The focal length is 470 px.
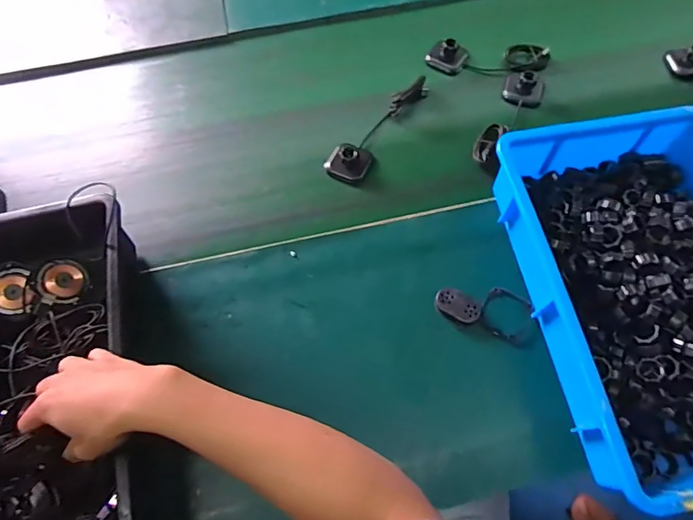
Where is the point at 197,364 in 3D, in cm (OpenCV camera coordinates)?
(-17.6, 12.4, 55.9)

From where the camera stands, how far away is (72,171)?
71.2 cm

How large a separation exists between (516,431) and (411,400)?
12.5cm

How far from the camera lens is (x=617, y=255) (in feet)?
1.755

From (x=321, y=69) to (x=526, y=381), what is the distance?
56.8 cm

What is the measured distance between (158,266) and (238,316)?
12.9 centimetres

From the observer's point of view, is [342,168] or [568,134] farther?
[342,168]

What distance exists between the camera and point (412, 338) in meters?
0.568

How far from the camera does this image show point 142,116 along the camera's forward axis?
75.9cm

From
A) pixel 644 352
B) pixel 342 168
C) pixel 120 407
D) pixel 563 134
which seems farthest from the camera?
pixel 342 168

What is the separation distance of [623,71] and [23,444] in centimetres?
91.8

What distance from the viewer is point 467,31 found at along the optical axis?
763 millimetres

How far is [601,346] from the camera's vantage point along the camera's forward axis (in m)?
0.518

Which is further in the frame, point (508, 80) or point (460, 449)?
point (508, 80)

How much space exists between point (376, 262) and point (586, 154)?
31.6 centimetres

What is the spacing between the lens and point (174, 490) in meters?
0.514

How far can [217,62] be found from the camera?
76.9 cm

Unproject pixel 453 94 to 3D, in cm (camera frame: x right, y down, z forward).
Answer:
(16.7, -25.7, 73.5)

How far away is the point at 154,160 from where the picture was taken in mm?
736

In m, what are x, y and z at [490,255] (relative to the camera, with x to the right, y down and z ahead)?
(0.182, -0.005, 0.595)

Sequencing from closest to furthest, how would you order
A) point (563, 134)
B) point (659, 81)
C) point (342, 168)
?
1. point (563, 134)
2. point (342, 168)
3. point (659, 81)

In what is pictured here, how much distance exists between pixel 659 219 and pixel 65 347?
690 mm
